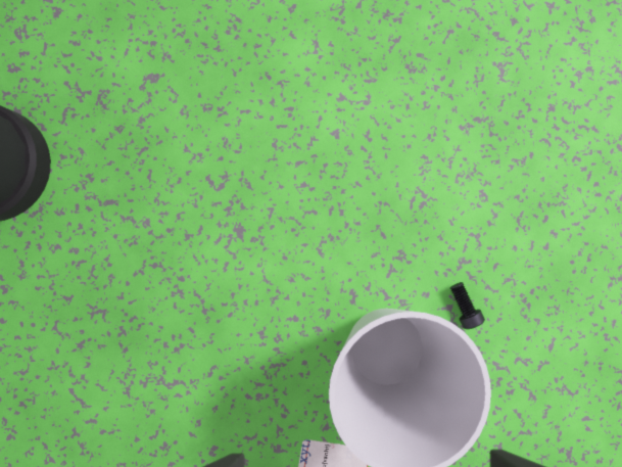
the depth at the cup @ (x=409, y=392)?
32.7cm
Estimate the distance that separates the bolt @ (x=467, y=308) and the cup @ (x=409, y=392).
7.8cm
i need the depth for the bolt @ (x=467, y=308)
33.9cm
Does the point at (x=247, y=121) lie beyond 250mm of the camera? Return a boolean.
True
